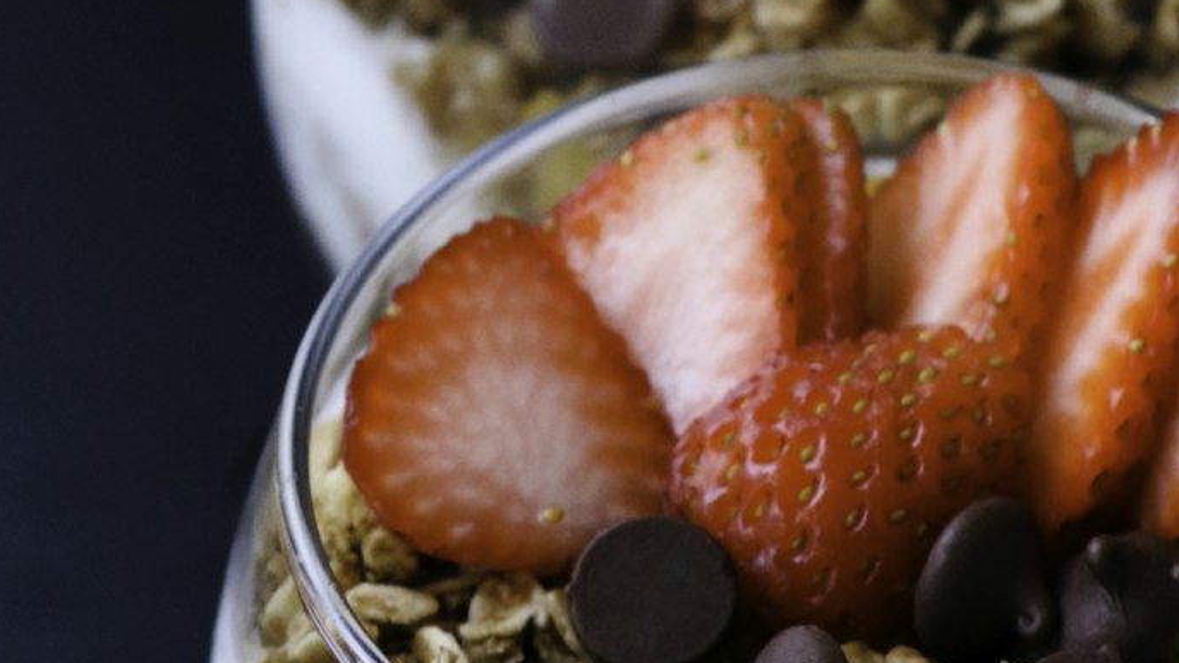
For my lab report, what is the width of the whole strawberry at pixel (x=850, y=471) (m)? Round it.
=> 0.02m
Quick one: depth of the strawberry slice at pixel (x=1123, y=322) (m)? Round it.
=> 0.33m
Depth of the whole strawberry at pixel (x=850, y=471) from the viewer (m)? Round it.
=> 0.32m
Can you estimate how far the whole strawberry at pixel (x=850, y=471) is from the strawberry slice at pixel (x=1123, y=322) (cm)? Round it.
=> 2cm
